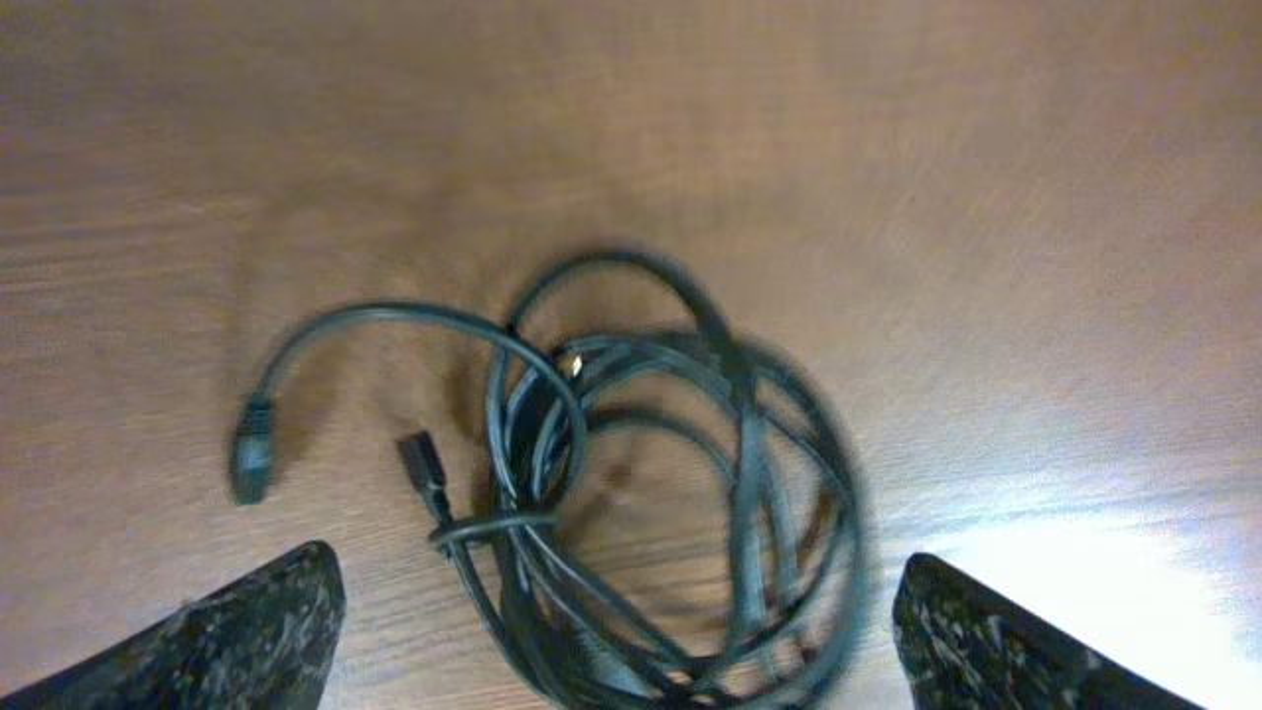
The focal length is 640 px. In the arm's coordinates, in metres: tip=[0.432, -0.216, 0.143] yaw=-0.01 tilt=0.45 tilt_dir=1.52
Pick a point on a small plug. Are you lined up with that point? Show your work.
Small plug: at (251, 440)
Going straight down, the gripper lands at: (621, 440)
Gap right in the picture ≈ -0.123 m
Gap up in the picture ≈ 0.004 m
Picture right, in the arm's axes = (cos(yaw), sin(yaw)) = (cos(-0.01), sin(-0.01)) = (1.000, -0.010)
Picture up, in the arm's axes = (-sin(yaw), cos(yaw)) = (0.010, 1.000)
Move = gap right * picture right + gap up * picture up = -0.123 * (1.000, -0.010) + 0.004 * (0.010, 1.000) = (-0.123, 0.005) m
Goal = tip + move = (0.432, -0.216) + (-0.123, 0.005) = (0.309, -0.211) m
Distance to move = sqrt((-0.123)^2 + 0.005^2) = 0.123 m
Lined up (within 0.02 m)? 0.123 >= 0.02, so no
